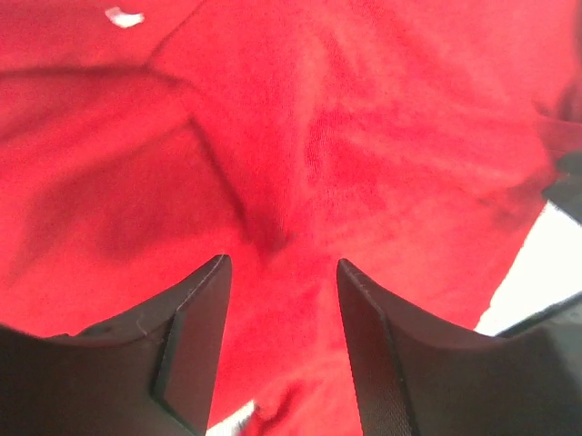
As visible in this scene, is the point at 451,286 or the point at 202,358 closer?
the point at 202,358

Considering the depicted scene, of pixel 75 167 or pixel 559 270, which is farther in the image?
pixel 559 270

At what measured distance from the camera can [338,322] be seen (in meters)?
0.225

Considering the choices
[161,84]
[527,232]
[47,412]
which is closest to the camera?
[47,412]

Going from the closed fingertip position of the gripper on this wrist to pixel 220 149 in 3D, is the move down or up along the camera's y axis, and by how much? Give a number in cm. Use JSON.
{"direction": "up", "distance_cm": 5.0}

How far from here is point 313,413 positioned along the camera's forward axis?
0.895 ft

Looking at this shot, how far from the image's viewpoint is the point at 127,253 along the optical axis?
0.547ft

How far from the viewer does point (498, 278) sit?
0.286 metres

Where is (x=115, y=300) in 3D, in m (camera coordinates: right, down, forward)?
(-0.084, 0.039, 0.177)

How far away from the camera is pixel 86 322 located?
0.177m

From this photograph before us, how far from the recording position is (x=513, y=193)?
24.0cm

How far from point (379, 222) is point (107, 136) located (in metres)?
0.149

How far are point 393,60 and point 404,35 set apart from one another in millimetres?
11

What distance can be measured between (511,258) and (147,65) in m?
0.287

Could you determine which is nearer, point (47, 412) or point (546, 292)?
point (47, 412)

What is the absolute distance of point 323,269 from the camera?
21.0 cm

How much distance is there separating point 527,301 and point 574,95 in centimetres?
19.0

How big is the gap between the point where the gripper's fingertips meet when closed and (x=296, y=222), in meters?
0.046

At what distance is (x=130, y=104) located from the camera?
5.36 inches

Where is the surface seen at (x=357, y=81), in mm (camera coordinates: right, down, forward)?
(34, -64, 163)

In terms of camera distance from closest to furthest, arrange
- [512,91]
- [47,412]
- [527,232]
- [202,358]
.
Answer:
[47,412] < [202,358] < [512,91] < [527,232]

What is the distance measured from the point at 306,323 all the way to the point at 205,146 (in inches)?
4.89

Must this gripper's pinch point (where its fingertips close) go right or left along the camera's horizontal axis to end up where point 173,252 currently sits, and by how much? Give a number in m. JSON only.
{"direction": "left", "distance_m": 0.053}

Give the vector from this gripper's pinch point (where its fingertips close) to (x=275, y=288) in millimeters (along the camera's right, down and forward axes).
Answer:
(-3, 21, 56)

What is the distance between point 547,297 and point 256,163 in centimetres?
32.3

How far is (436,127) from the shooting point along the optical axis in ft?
0.626

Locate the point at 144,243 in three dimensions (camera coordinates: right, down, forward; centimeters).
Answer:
(-6.5, 1.1, 16.7)
